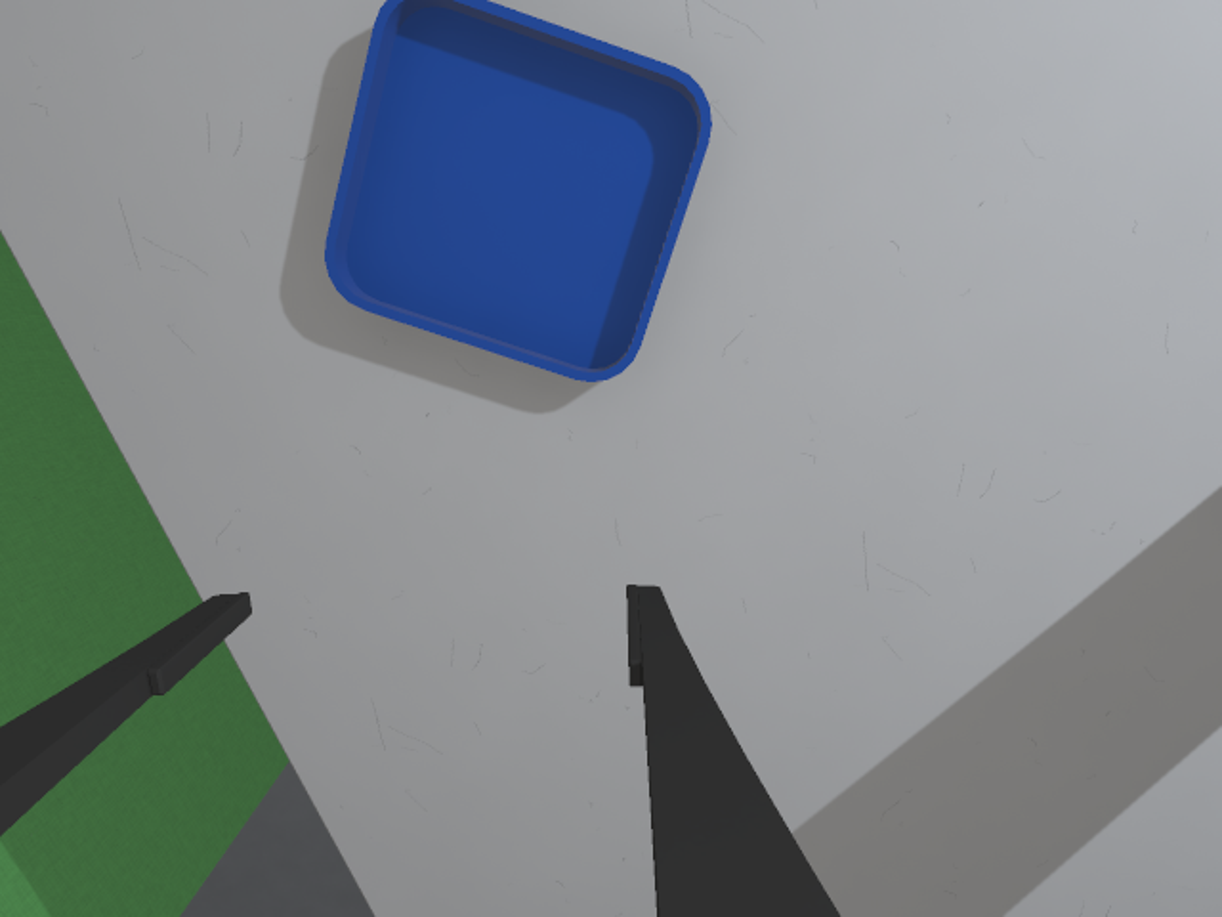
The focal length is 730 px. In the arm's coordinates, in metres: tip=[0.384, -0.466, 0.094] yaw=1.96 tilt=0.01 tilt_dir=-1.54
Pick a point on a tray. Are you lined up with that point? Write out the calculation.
Tray: at (514, 184)
Where the gripper would land: (520, 461)
Gap right in the image: about 0.004 m
Gap up in the image: about 0.089 m
Image right, in the arm's axes = (cos(yaw), sin(yaw)) = (cos(1.96), sin(1.96)) = (-0.379, 0.925)
Image up, in the arm's axes = (-sin(yaw), cos(yaw)) = (-0.925, -0.379)
Move = gap right * image right + gap up * image up = 0.004 * (-0.379, 0.925) + 0.089 * (-0.925, -0.379) = (-0.084, -0.030) m
Goal = tip + move = (0.384, -0.466) + (-0.084, -0.030) = (0.300, -0.496) m
Length of the move = sqrt((-0.084)^2 + (-0.030)^2) = 0.089 m
Lined up (within 0.02 m)? 0.089 >= 0.02, so no
